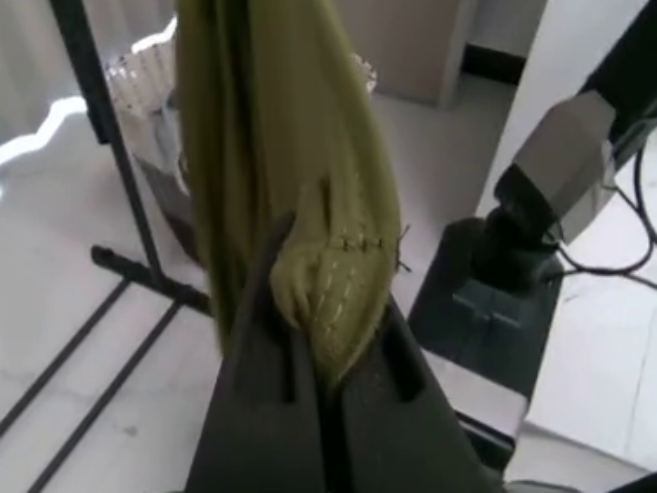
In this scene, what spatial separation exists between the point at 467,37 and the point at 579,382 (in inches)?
37.25

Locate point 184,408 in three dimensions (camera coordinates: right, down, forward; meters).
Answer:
(-0.286, 0.324, 1.095)

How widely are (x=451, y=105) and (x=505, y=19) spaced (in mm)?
265

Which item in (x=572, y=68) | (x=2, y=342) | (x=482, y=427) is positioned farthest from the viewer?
(x=2, y=342)

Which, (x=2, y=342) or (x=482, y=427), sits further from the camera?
(x=2, y=342)

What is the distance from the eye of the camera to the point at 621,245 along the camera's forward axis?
1372mm

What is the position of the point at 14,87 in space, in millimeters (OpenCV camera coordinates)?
(-855, -435, 1430)

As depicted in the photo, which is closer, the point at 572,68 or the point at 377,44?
the point at 572,68

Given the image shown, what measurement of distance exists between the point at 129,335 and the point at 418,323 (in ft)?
2.437

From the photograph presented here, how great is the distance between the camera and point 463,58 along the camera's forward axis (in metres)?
1.785

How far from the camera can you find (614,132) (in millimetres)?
518

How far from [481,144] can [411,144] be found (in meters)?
0.190

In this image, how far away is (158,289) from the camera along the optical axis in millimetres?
1238

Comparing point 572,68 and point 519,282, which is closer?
point 519,282

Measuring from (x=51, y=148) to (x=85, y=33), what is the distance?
0.910 m

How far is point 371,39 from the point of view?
5.423ft

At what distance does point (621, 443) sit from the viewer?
109.6cm

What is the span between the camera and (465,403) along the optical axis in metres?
0.625

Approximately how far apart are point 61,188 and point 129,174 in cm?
60.9

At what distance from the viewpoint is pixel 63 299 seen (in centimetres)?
123.6

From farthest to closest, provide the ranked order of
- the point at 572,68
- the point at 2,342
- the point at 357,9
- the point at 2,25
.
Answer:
the point at 357,9 → the point at 2,25 → the point at 2,342 → the point at 572,68

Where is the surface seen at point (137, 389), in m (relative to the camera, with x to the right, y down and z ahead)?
(-0.389, 0.294, 1.110)

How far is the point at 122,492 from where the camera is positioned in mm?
985
